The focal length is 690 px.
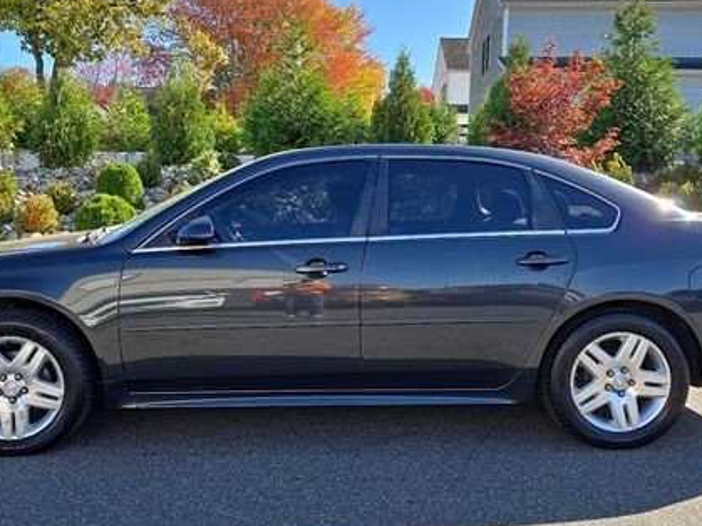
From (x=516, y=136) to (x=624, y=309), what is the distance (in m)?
7.89

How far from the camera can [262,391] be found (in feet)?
11.7

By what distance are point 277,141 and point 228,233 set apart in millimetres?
8783

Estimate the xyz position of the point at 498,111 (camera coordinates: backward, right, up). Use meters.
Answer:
(-12.38, 2.61, 2.70)

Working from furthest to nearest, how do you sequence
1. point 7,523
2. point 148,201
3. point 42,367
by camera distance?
1. point 148,201
2. point 42,367
3. point 7,523

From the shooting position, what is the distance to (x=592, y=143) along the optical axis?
1282 cm

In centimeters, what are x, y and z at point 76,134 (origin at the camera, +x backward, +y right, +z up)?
(-1257, -508, 237)

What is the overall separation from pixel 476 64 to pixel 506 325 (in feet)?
97.8

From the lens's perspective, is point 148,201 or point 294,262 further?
point 148,201

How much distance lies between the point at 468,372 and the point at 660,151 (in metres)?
10.8

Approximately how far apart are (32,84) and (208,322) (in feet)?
61.0

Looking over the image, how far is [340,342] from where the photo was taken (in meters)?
3.49

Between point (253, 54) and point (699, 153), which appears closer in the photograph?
point (699, 153)

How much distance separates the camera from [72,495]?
10.1 ft

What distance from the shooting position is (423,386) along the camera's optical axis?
362 cm

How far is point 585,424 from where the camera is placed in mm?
3625

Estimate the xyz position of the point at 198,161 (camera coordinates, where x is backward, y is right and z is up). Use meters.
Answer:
(-12.18, -2.72, 1.80)

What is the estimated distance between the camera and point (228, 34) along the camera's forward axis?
32590mm

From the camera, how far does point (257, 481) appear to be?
10.7 ft

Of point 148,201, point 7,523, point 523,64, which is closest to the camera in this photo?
point 7,523

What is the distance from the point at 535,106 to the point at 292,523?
9429 mm

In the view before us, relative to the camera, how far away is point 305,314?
11.3ft

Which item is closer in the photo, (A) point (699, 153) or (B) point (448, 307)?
(B) point (448, 307)
